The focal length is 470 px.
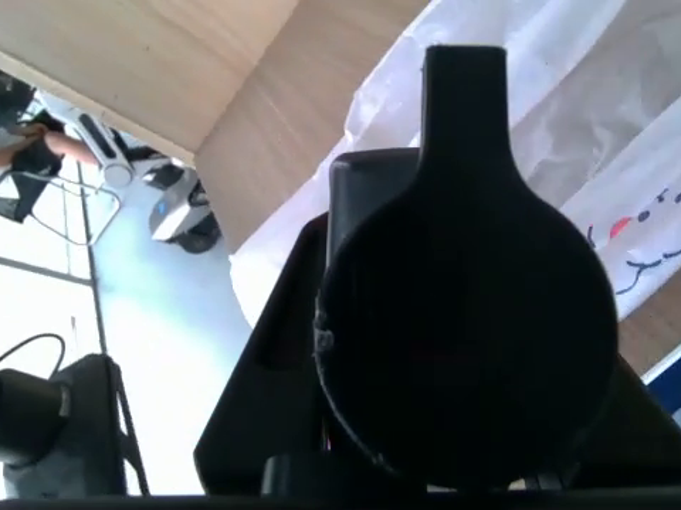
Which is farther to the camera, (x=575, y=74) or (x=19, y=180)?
(x=19, y=180)

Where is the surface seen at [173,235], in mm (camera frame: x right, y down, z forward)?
(-653, -76, 1845)

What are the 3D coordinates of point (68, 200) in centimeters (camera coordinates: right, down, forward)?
(-178.6, -36.1, 310.6)

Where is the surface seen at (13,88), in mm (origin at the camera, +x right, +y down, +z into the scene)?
(-859, -440, 1243)

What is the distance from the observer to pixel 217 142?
58.1 cm

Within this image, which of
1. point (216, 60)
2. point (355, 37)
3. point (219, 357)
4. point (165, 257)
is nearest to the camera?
point (355, 37)

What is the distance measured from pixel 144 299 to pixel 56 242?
0.92 metres

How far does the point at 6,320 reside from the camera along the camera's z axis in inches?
91.95

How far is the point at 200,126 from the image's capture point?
1.949ft

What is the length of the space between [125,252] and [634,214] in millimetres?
2877

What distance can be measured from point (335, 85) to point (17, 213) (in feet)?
9.06

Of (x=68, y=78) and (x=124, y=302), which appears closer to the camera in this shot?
(x=68, y=78)

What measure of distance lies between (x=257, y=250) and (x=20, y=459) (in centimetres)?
37.4

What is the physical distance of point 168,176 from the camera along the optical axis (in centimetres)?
190.9

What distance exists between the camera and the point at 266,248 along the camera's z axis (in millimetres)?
305

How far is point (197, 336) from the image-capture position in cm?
191.2

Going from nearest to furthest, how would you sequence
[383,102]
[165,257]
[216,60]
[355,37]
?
[383,102], [355,37], [216,60], [165,257]

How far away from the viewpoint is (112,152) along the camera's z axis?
1688mm

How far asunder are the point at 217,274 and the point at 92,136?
2.255ft

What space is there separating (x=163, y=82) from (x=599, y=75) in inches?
18.69

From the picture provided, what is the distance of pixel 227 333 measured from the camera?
1.79 meters

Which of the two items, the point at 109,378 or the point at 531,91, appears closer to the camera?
the point at 531,91

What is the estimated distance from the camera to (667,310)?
196mm
